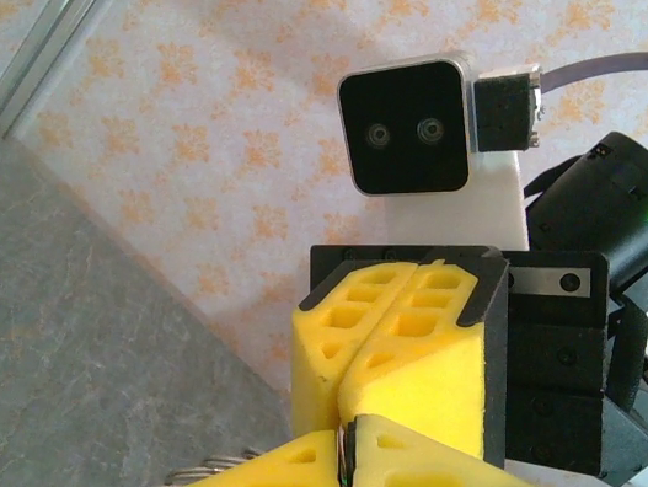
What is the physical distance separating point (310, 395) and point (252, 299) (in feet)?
1.945

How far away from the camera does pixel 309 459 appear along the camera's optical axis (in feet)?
0.256

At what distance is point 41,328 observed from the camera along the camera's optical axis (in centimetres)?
47.7

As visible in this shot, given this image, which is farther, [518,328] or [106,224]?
[106,224]

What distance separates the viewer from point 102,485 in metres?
0.416

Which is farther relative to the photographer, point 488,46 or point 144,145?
point 144,145

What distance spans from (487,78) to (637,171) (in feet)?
0.309

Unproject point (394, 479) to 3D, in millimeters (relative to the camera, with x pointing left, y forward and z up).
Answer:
(-10, 66, -33)

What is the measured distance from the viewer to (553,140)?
0.550 meters

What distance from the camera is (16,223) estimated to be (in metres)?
0.543

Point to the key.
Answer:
[347, 480]

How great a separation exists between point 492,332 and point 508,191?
2.48 inches

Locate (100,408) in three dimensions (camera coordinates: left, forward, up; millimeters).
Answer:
(215, 463, -159)

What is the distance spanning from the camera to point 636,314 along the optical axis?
0.215 meters

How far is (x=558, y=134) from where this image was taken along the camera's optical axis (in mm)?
547

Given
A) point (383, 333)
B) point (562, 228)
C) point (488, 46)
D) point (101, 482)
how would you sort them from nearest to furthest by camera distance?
1. point (383, 333)
2. point (562, 228)
3. point (101, 482)
4. point (488, 46)

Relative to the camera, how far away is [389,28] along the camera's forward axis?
1.792 ft

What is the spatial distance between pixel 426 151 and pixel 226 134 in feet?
1.622
